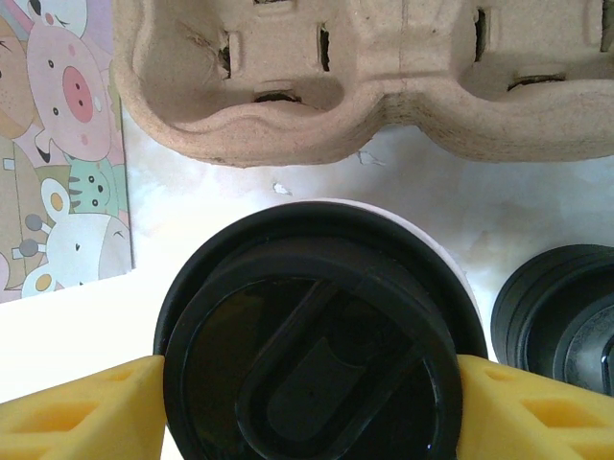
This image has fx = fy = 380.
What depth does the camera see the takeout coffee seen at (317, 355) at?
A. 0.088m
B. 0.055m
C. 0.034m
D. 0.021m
A

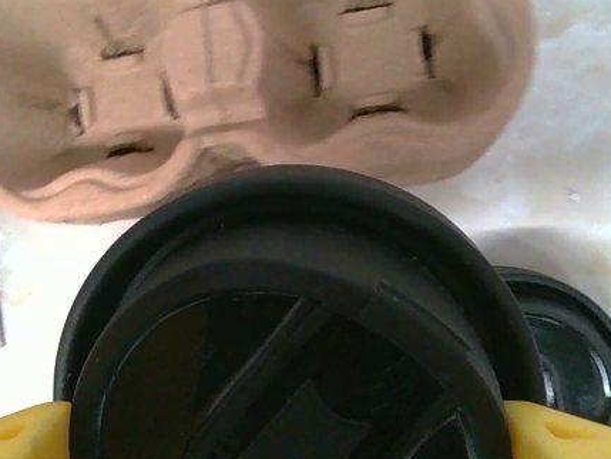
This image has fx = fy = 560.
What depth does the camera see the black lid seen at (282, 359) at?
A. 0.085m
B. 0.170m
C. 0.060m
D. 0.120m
A

